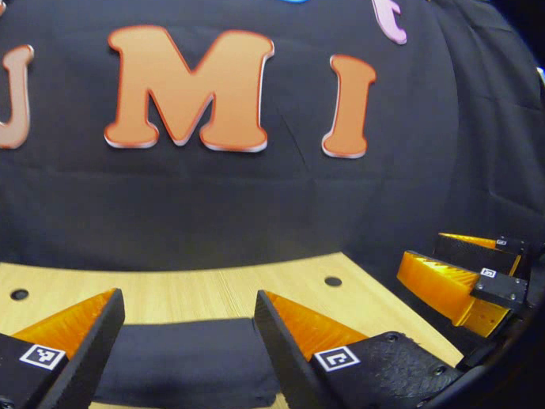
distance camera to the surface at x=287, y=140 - 45.5 centimeters
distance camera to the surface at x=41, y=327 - 5.9 centimeters
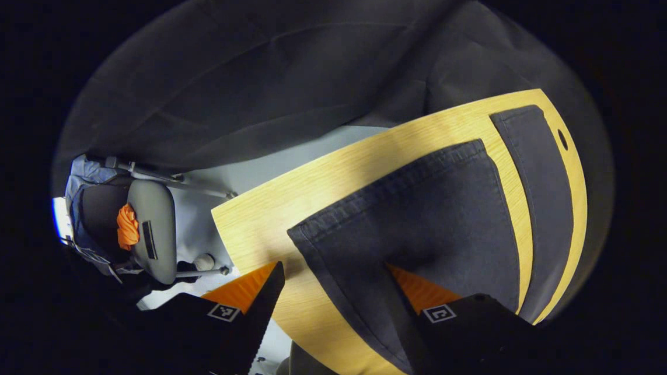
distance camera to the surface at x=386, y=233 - 15.0 centimeters
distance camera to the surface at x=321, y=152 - 107.2 centimeters
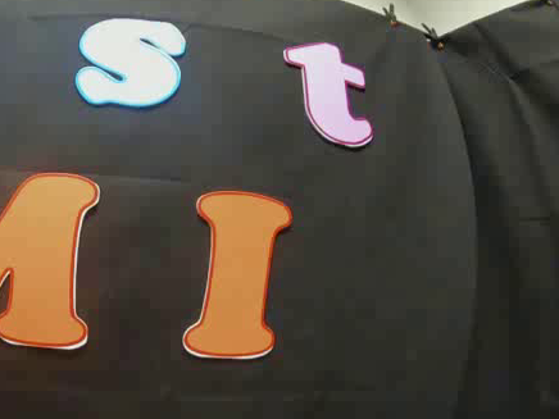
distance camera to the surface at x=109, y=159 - 59.3 centimeters
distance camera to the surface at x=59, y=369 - 50.8 centimeters
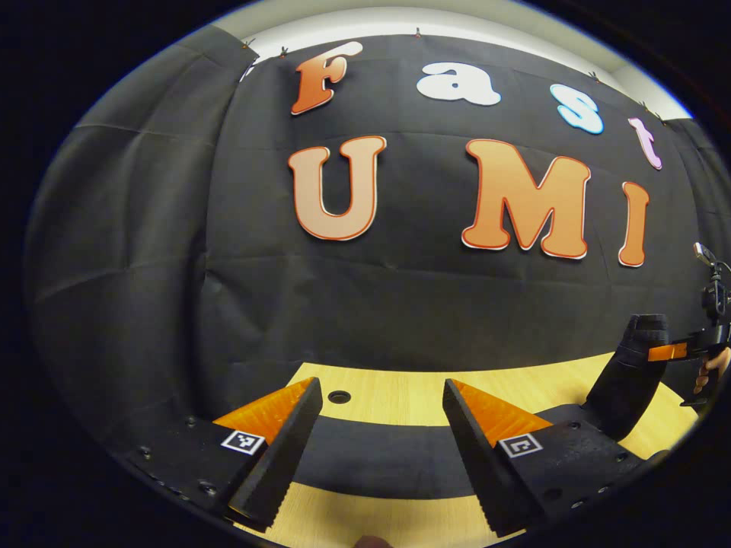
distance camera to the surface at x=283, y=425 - 8.1 centimeters
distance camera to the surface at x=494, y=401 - 9.6 centimeters
